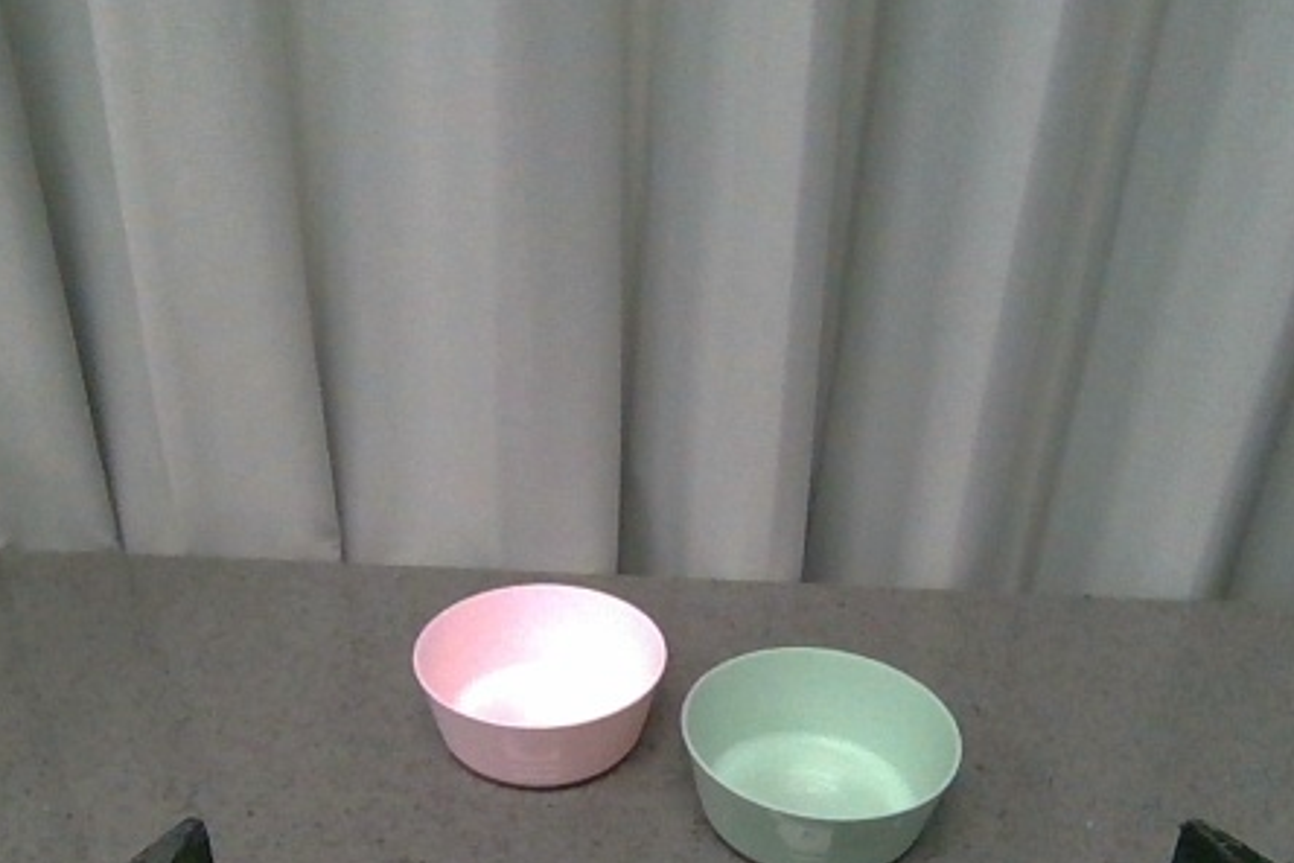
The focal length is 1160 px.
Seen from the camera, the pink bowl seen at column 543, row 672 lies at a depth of 60.8 centimeters.
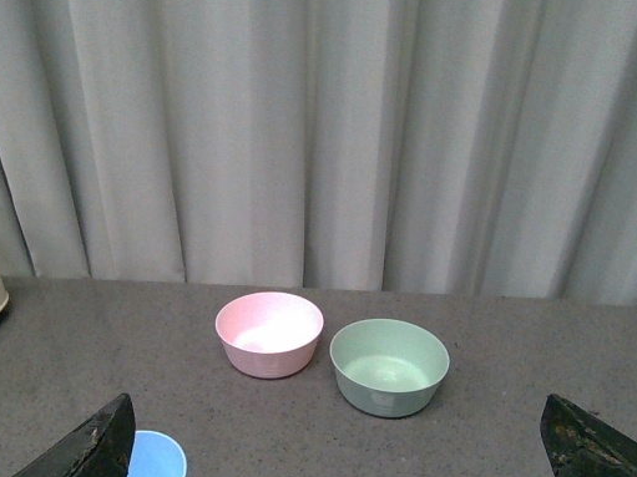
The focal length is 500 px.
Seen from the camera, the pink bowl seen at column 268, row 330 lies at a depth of 60.7 centimeters.
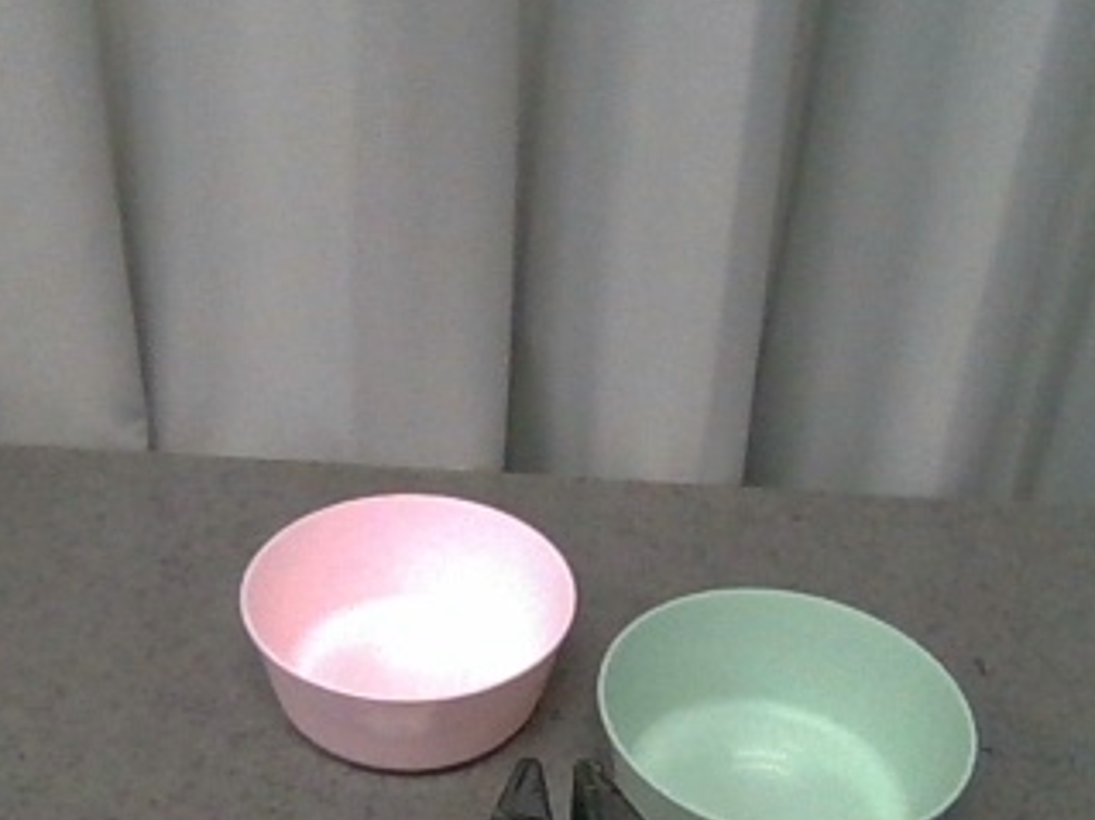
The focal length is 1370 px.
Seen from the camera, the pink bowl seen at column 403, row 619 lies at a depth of 54.4 centimeters.
